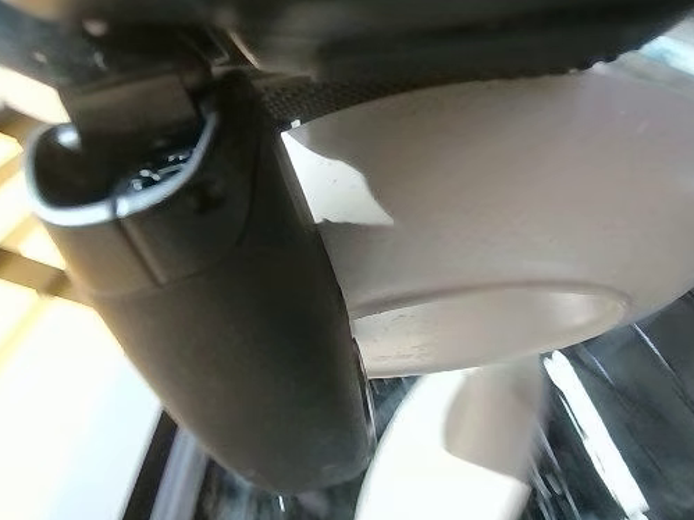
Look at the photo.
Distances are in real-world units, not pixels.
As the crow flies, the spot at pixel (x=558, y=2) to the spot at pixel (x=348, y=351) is 6 cm.
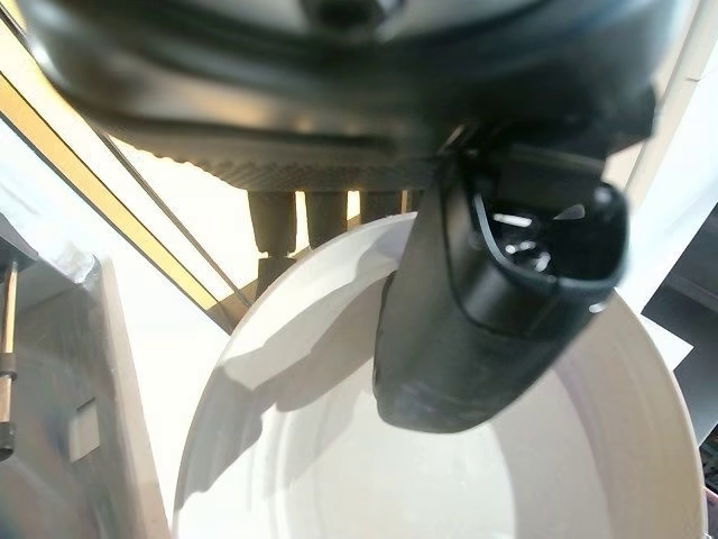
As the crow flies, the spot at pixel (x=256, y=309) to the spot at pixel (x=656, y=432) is 15 cm.
